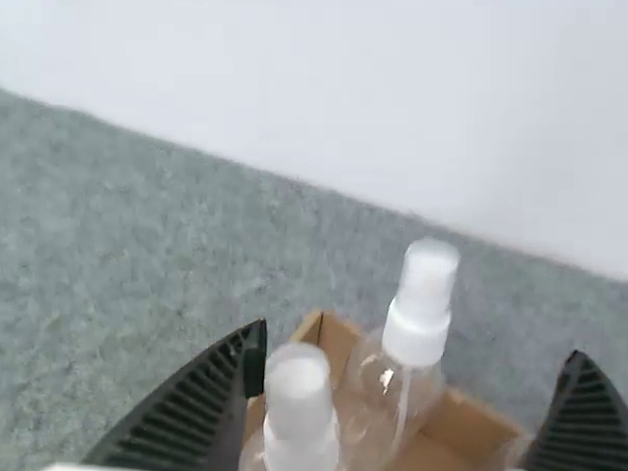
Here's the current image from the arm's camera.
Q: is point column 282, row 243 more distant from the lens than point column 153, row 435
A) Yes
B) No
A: A)
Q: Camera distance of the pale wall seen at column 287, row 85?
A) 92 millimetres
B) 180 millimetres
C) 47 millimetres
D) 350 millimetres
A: D)
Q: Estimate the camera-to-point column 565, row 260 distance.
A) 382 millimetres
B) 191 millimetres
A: A)
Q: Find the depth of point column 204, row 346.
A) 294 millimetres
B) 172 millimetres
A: A)
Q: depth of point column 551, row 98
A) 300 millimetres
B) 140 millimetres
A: A)
